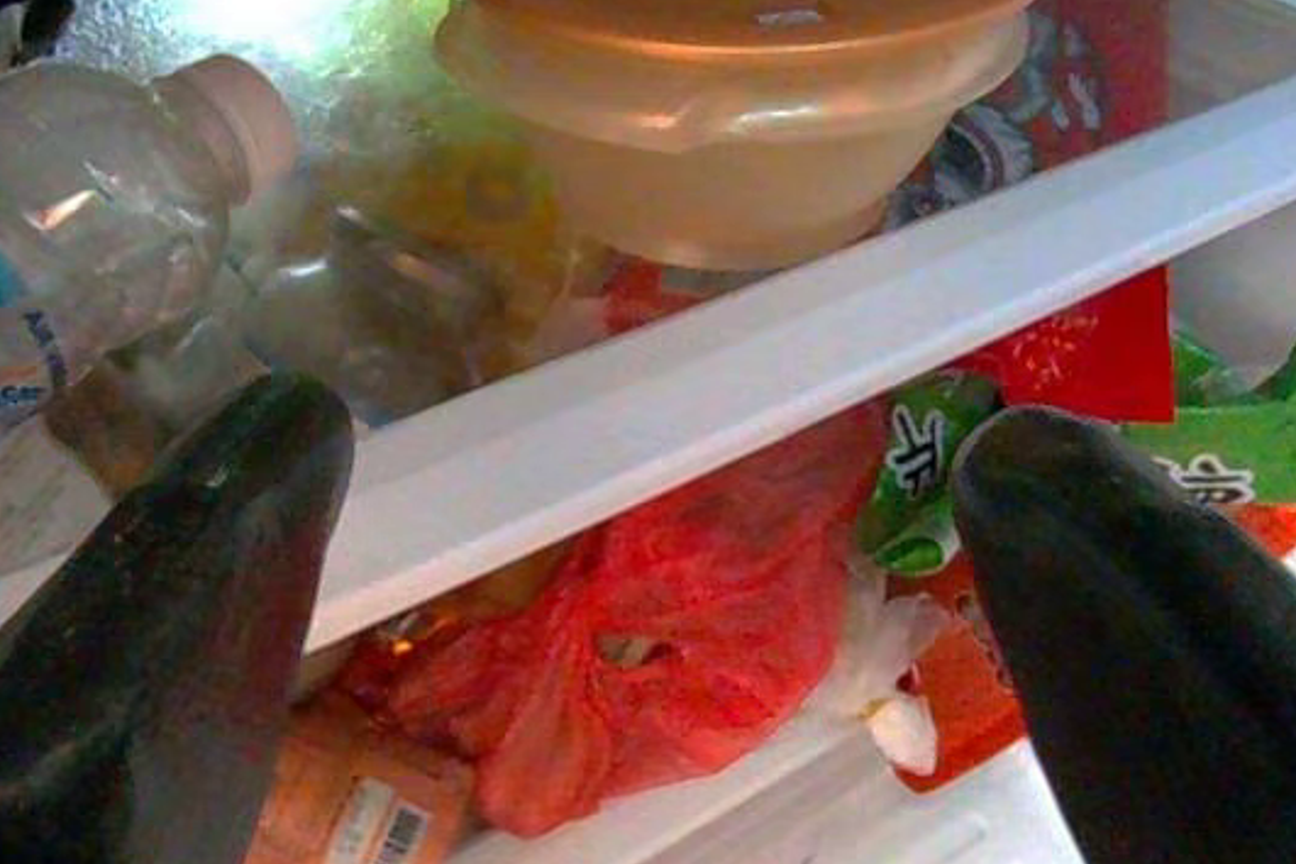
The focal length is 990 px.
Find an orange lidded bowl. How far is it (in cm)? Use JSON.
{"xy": [743, 20], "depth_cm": 18.0}
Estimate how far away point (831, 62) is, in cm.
17.7
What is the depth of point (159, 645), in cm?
6.2
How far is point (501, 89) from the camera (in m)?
0.187
